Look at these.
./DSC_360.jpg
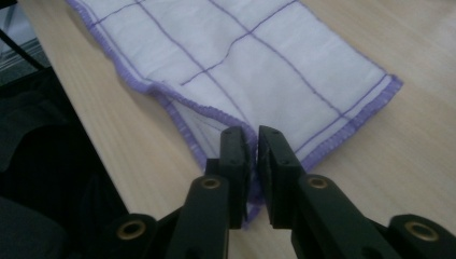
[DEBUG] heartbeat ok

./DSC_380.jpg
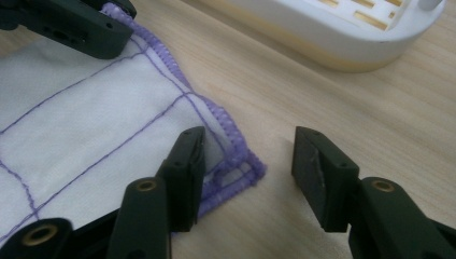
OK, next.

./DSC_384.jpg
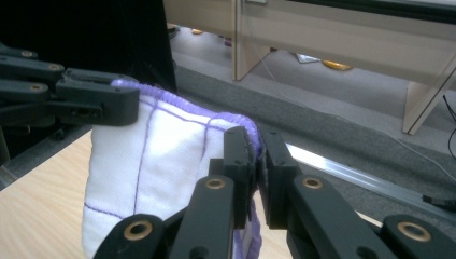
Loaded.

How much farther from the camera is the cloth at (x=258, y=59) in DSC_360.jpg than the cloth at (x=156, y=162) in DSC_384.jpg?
3.4 cm
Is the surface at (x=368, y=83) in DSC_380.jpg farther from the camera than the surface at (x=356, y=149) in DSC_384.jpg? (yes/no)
No
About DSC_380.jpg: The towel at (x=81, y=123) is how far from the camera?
9.8 cm
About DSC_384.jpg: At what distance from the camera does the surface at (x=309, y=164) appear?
121.3 cm
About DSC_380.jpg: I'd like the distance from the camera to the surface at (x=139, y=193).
6.1 cm
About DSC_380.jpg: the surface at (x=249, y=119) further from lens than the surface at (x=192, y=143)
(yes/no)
Yes
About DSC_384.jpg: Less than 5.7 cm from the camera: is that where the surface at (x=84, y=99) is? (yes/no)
No
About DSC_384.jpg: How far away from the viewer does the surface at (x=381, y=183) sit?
112.0 cm
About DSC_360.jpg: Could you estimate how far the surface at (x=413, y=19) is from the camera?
18.1 cm
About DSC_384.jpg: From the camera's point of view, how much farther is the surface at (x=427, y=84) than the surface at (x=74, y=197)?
75.2 cm
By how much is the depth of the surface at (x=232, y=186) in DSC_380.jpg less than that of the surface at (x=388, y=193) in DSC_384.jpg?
97.2 cm
